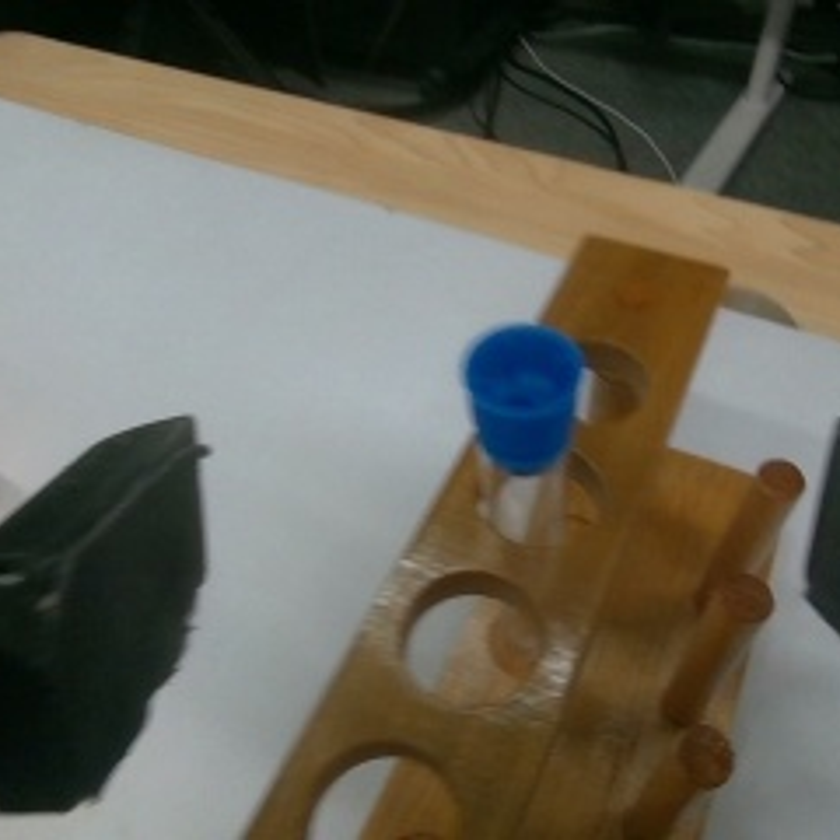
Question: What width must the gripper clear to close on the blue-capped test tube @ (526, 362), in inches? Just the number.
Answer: 0.5

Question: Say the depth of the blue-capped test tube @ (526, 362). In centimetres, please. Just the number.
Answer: 10.5

